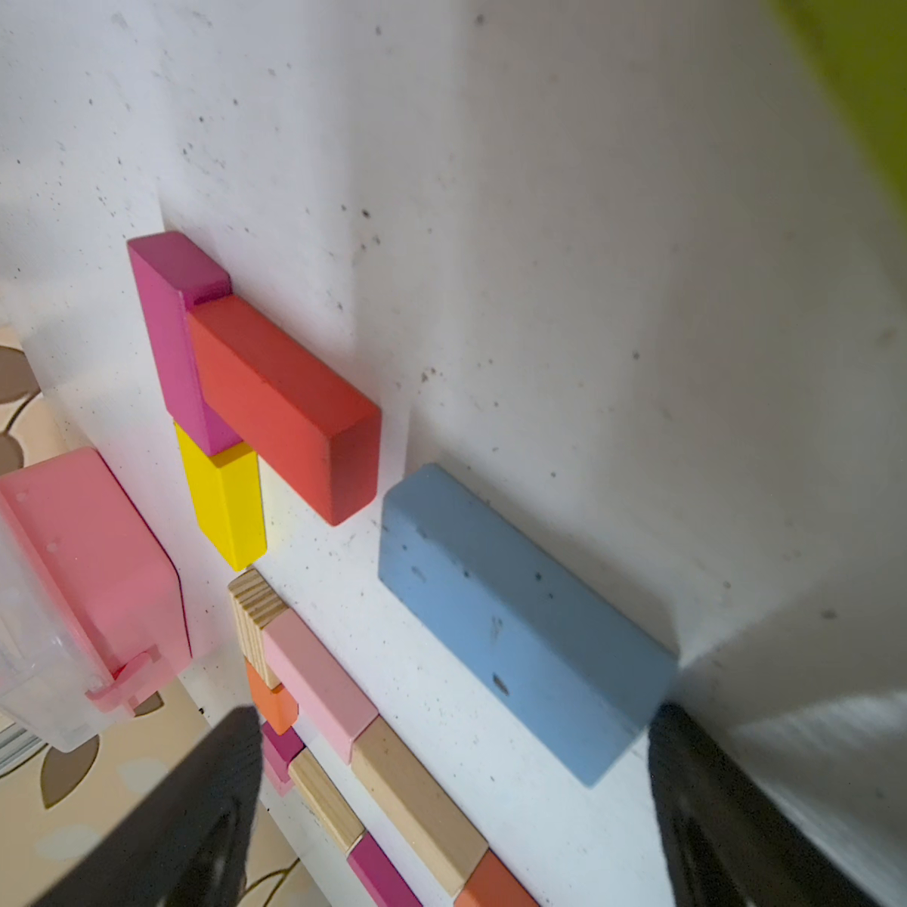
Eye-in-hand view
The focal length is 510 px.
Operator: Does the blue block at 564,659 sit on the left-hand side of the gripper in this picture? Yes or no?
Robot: No
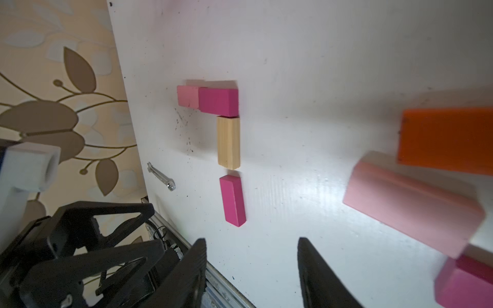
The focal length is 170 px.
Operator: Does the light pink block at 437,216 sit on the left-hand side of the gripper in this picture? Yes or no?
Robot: No
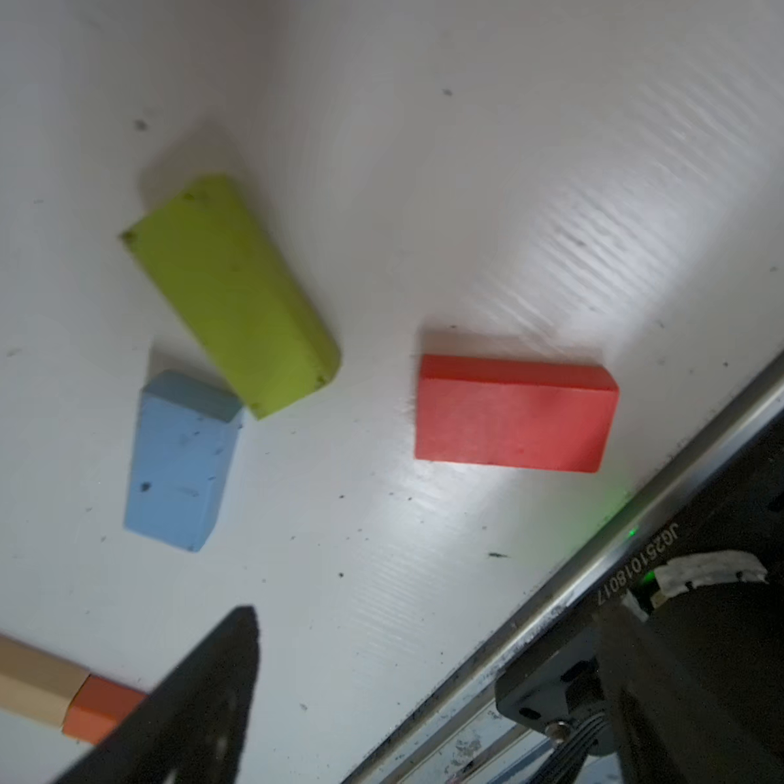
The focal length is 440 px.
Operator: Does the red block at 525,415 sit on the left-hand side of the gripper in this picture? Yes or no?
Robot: No
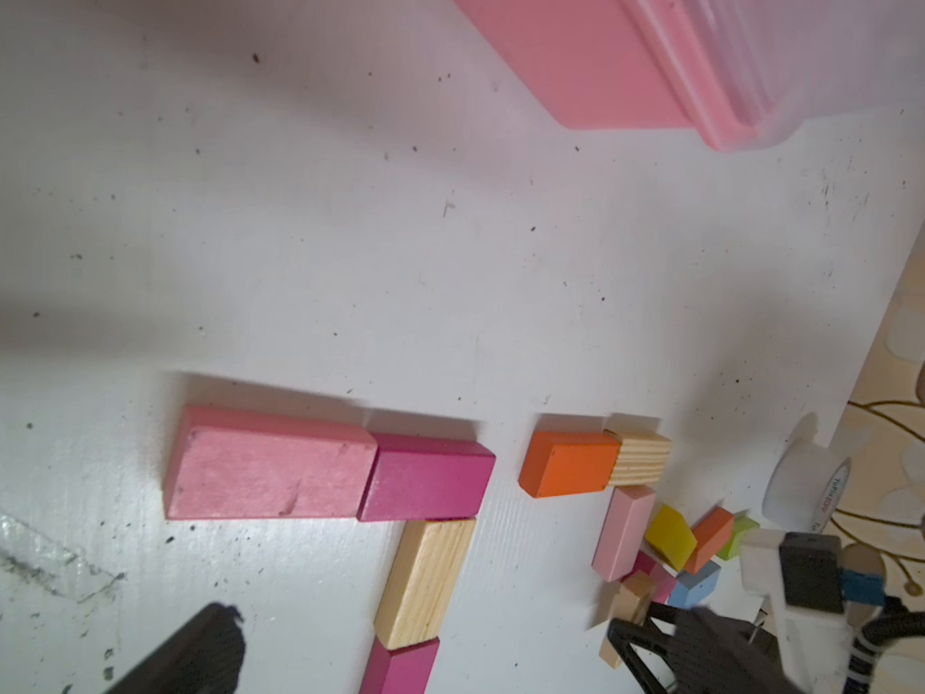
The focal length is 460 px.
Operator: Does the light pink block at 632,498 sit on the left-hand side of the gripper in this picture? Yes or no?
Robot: No
